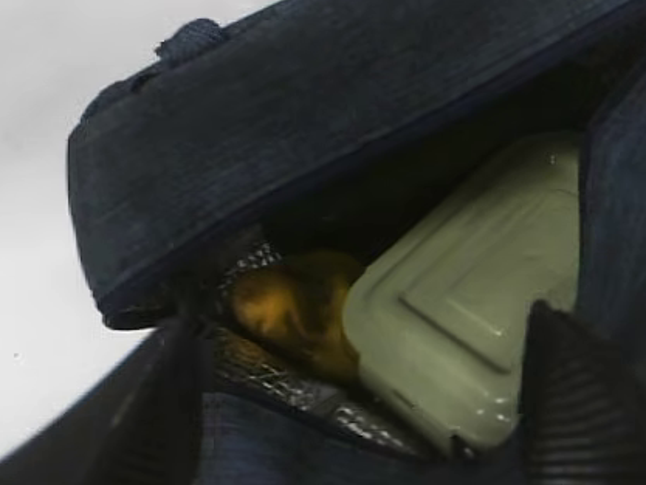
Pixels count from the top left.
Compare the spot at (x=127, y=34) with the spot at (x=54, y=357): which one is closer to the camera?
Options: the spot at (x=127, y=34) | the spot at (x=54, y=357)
the spot at (x=54, y=357)
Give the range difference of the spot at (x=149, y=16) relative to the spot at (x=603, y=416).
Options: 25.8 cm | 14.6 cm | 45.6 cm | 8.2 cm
45.6 cm
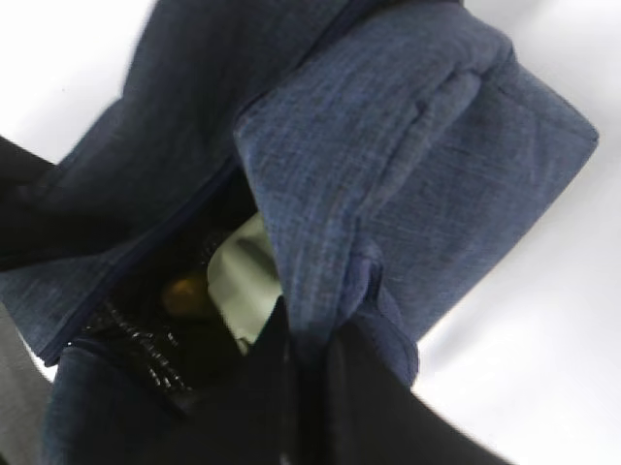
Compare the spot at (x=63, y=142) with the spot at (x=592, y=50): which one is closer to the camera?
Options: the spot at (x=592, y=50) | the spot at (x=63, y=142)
the spot at (x=592, y=50)
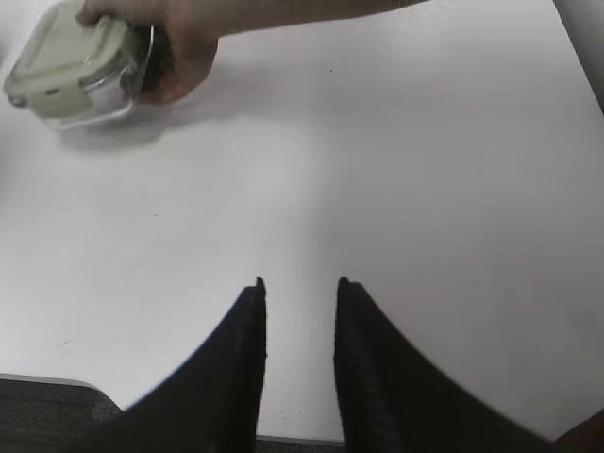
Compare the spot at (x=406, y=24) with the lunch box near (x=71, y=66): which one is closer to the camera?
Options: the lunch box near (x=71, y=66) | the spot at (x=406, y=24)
the lunch box near (x=71, y=66)
